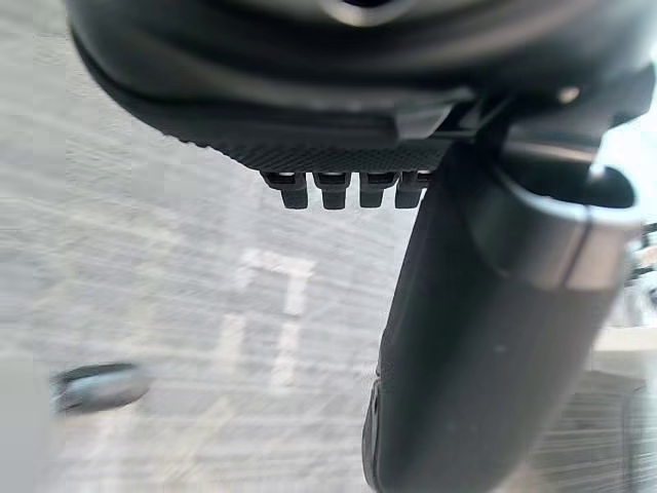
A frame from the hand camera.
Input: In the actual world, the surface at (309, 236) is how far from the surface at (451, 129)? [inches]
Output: 26.0 inches
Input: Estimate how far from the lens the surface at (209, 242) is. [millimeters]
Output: 595 millimeters
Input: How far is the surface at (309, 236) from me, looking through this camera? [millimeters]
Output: 704 millimeters
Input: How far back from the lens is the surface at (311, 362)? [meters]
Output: 0.674 meters
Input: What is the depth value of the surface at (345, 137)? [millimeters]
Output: 54 millimeters
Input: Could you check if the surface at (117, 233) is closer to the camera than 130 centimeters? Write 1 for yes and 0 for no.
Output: 1
